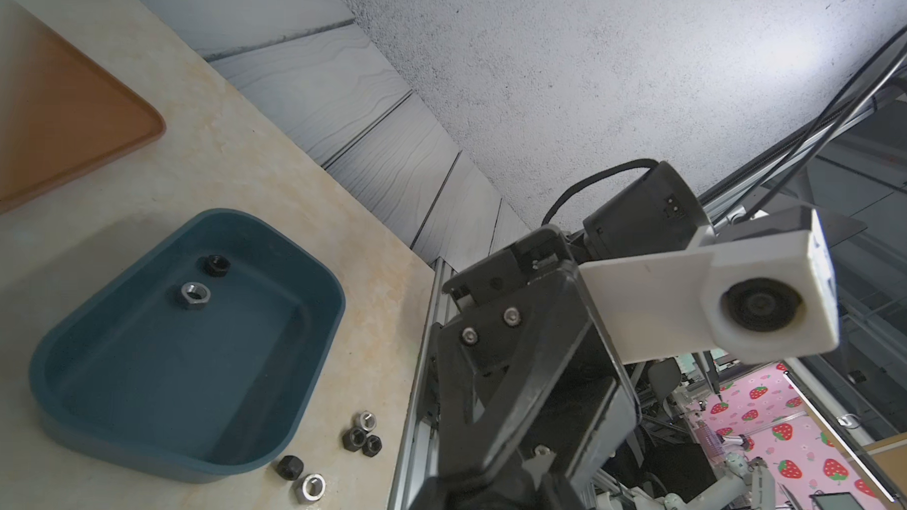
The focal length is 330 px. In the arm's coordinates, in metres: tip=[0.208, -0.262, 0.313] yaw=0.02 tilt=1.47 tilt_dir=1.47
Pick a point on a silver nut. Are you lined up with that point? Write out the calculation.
Silver nut: pixel (310, 488)
Going straight down, the gripper lands at: (486, 483)
Gap right in the picture: about 0.064 m, ignoring height (the point only appears left of the landing spot because of the viewpoint)
Gap up in the picture: about 0.122 m
Picture right, in the arm's axes = (cos(yaw), sin(yaw)) = (cos(0.02), sin(0.02)) = (1.000, 0.020)
Picture up, in the arm's axes = (-sin(yaw), cos(yaw)) = (-0.020, 1.000)
Move = gap right * picture right + gap up * picture up = 0.064 * (1.000, 0.020) + 0.122 * (-0.020, 1.000) = (0.062, 0.123) m
Goal = tip + move = (0.208, -0.262) + (0.062, 0.123) = (0.270, -0.139) m
Length of the move = sqrt(0.062^2 + 0.123^2) = 0.138 m
Lined up (within 0.02 m)? 0.138 >= 0.02, so no
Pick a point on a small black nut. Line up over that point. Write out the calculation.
Small black nut: pixel (353, 439)
Going straight down, the gripper lands at: (486, 483)
Gap right in the picture: about 0.091 m, ignoring height (the point only appears left of the landing spot because of the viewpoint)
Gap up in the picture: about 0.185 m
Picture right, in the arm's axes = (cos(yaw), sin(yaw)) = (cos(0.02), sin(0.02)) = (1.000, 0.020)
Picture up, in the arm's axes = (-sin(yaw), cos(yaw)) = (-0.020, 1.000)
Move = gap right * picture right + gap up * picture up = 0.091 * (1.000, 0.020) + 0.185 * (-0.020, 1.000) = (0.087, 0.187) m
Goal = tip + move = (0.208, -0.262) + (0.087, 0.187) = (0.295, -0.075) m
Length of the move = sqrt(0.087^2 + 0.187^2) = 0.206 m
Lined up to begin with (within 0.02 m)? 0.206 >= 0.02, so no
